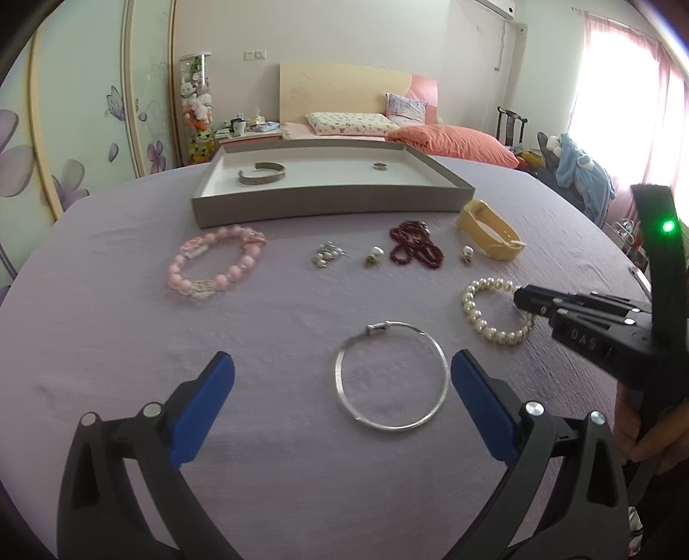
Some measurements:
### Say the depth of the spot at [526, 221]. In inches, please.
13.1 inches

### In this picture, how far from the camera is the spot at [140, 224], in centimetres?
24.6 centimetres

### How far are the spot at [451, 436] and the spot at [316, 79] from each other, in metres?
2.347 metres

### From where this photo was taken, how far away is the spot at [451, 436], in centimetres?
12.0 centimetres

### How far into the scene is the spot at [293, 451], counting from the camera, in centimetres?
11.1 centimetres

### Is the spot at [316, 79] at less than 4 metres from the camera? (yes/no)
Yes

